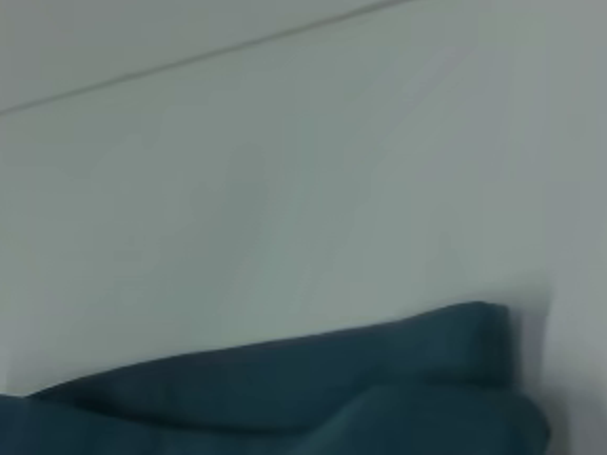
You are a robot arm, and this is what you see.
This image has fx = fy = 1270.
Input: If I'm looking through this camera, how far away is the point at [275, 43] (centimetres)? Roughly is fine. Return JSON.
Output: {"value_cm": 55}
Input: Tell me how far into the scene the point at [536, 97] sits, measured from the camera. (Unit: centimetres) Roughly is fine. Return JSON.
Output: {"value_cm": 44}
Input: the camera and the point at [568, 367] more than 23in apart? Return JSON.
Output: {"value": false}
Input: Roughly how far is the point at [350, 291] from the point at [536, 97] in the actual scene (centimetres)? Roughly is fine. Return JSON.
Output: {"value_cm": 9}
